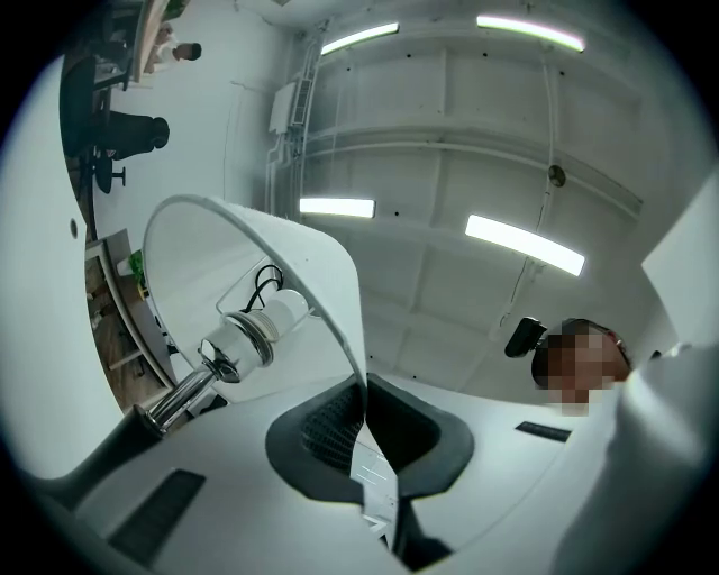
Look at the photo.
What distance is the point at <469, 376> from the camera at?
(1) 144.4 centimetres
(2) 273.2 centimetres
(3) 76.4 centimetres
2
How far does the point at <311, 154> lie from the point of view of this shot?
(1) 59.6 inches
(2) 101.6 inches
2
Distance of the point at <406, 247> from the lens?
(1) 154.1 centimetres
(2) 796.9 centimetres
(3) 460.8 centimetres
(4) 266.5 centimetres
4
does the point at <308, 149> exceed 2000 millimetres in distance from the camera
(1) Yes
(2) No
1
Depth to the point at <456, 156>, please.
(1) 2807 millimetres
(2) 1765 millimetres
2
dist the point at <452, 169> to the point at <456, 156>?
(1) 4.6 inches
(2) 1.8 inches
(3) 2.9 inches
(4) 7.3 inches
4
